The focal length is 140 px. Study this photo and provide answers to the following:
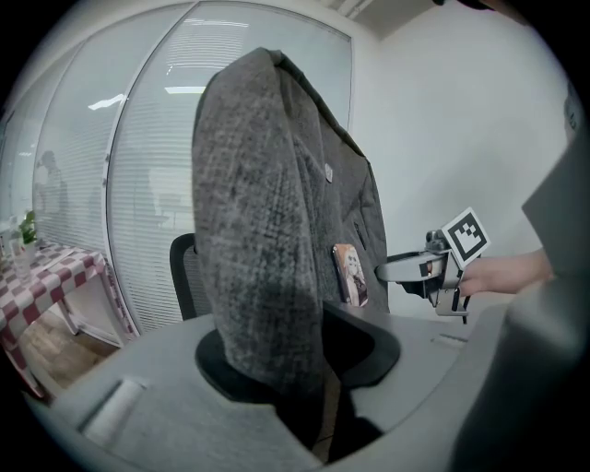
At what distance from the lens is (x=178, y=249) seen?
357mm

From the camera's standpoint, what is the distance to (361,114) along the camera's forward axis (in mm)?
583

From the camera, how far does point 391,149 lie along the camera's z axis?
63.6cm

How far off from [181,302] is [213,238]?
1.494 ft

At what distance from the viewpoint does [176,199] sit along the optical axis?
0.439 metres

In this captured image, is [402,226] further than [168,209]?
Yes

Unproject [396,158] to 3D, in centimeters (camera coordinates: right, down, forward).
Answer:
(56.1, -42.7, 61.7)

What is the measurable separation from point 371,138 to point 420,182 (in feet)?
1.169

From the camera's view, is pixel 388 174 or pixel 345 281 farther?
pixel 388 174

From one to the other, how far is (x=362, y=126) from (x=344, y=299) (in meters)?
0.860

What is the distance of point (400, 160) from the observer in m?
0.607

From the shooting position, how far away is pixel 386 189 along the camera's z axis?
2.248ft

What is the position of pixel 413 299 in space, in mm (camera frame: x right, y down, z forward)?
(589, 324, 540)

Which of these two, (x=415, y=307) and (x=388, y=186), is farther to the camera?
(x=388, y=186)

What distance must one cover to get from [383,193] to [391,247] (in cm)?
30.8

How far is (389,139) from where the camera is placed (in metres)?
0.632

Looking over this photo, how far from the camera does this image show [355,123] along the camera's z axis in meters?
0.589

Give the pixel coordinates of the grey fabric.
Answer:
(263, 230)
